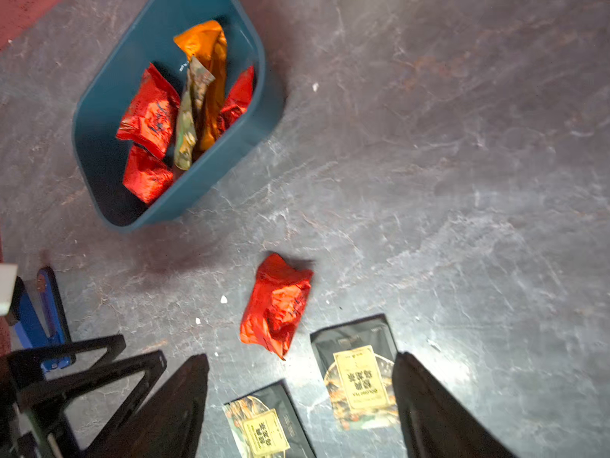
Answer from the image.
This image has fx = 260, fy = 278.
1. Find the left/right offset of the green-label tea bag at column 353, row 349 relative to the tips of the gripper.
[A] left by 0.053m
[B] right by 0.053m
[B]
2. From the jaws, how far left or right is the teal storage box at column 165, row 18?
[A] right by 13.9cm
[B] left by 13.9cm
[B]
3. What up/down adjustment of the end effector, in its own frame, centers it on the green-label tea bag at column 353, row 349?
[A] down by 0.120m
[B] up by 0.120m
[A]
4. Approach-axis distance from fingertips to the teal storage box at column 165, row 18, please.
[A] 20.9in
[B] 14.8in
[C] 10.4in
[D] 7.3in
[C]
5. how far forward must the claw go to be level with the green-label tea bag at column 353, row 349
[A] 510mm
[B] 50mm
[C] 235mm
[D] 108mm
[D]
